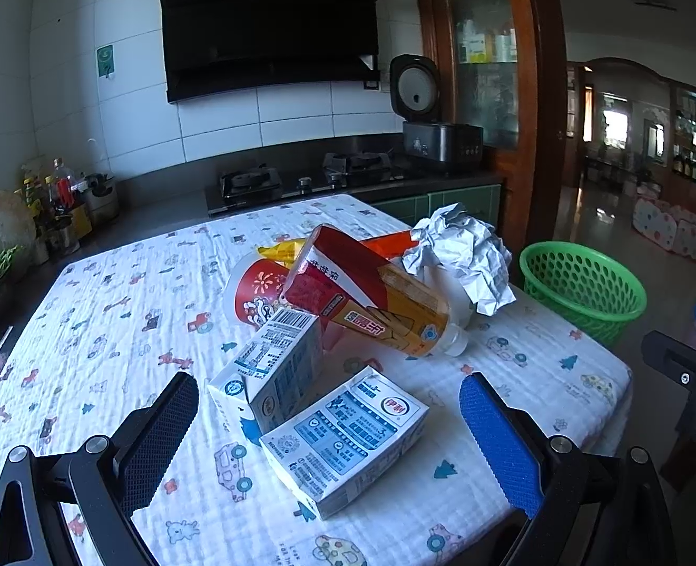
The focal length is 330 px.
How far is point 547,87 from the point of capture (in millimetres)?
919

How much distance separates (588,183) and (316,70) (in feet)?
18.10

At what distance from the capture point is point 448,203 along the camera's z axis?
1.11 metres

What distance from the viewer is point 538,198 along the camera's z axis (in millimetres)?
1156

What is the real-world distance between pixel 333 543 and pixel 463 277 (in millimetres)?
246

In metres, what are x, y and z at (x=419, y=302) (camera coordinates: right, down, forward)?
(0.061, 0.017, 0.274)

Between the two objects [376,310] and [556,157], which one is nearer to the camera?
[376,310]

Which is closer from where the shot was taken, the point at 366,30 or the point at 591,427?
the point at 591,427

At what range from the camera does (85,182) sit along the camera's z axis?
79.4 centimetres

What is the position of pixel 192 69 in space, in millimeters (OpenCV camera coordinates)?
(-570, -805, 925)

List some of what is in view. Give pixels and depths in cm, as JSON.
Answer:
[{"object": "red-and-orange carton", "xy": [369, 302], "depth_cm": 26.0}, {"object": "red paper cup", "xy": [256, 297], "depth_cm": 32.1}, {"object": "table", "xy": [116, 323], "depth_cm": 38.6}]

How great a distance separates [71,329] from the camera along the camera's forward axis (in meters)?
0.37

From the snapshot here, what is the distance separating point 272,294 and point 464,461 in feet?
0.77

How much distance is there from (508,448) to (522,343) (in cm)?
29.3

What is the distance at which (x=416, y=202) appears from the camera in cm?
105.0

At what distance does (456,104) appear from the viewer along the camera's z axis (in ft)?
4.37

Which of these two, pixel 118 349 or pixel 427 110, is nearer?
pixel 118 349

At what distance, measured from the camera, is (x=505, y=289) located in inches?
10.57
